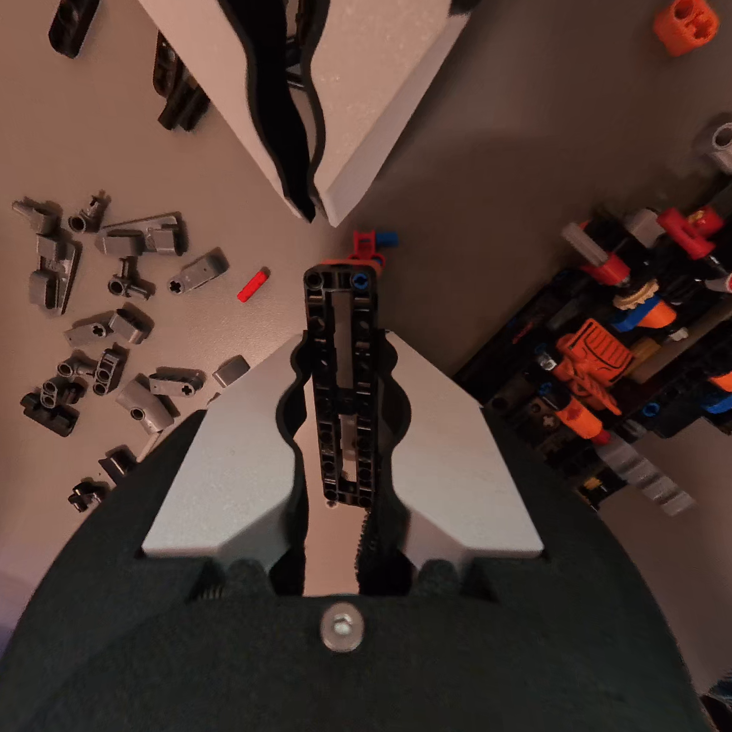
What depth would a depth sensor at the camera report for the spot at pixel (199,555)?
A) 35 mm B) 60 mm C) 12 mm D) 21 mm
B)
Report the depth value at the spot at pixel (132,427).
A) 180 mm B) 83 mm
A)
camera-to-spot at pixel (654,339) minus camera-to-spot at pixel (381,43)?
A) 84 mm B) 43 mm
A)
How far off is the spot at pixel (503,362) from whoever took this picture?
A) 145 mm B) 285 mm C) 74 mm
A)
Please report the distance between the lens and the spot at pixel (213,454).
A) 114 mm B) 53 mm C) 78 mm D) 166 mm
C)
